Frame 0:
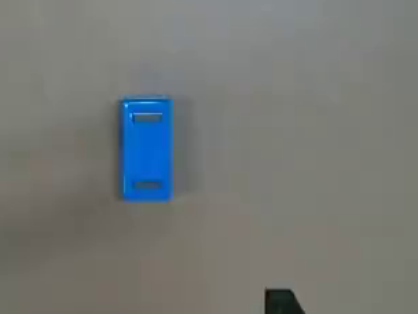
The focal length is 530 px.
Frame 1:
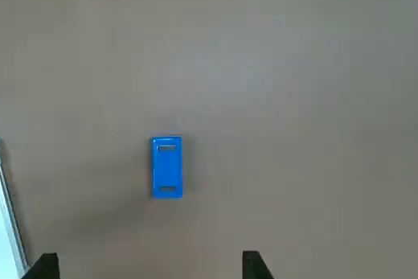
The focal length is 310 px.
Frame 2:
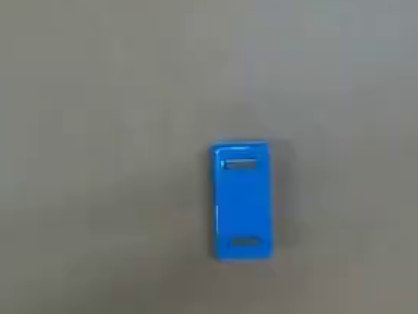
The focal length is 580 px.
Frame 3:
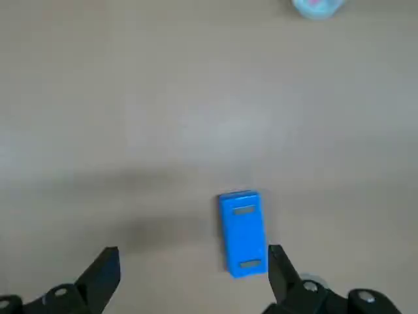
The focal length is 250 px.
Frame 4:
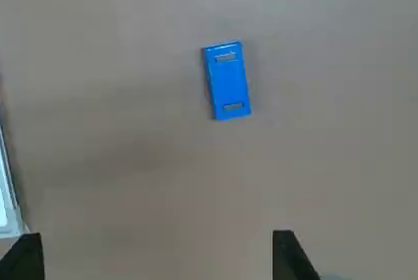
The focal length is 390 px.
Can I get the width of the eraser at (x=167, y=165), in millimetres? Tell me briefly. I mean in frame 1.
54 millimetres
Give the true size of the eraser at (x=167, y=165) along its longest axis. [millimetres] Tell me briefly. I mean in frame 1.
Probably 108 millimetres.
